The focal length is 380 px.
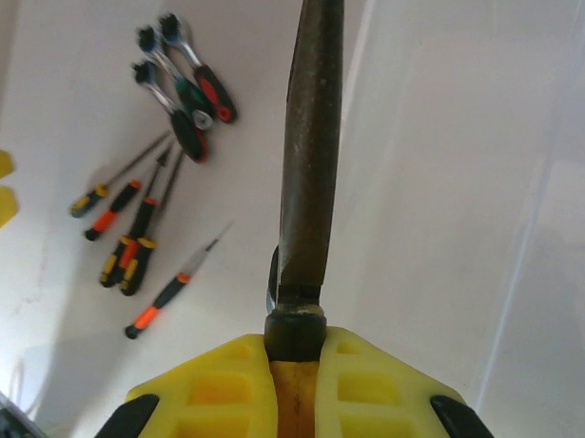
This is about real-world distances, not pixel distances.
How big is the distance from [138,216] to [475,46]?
1.063 ft

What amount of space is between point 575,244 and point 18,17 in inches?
29.78

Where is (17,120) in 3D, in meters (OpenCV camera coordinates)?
(-0.411, -0.148, 0.549)

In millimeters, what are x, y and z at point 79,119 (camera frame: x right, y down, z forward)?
(-267, -125, 461)

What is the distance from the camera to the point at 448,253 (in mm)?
233

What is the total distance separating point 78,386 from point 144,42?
391 millimetres

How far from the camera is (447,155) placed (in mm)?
238

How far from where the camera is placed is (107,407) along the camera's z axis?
0.40 m

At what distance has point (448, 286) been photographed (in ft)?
0.76

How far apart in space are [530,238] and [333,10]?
0.19 m

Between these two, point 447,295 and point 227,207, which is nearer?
point 447,295

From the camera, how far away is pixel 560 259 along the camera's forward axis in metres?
0.20

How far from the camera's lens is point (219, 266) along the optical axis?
330mm

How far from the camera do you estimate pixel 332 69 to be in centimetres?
8.0

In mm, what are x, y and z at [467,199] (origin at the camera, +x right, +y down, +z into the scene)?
(107, -12, 230)

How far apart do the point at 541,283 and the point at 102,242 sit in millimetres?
413

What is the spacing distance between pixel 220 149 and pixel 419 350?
230mm

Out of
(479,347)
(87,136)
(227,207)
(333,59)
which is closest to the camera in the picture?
(333,59)

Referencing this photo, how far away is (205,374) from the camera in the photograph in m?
0.07

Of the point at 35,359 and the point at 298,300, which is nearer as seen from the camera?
the point at 298,300

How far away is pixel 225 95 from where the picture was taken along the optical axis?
32.7 cm

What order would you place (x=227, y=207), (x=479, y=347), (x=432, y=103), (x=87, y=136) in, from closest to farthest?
(x=479, y=347) → (x=432, y=103) → (x=227, y=207) → (x=87, y=136)
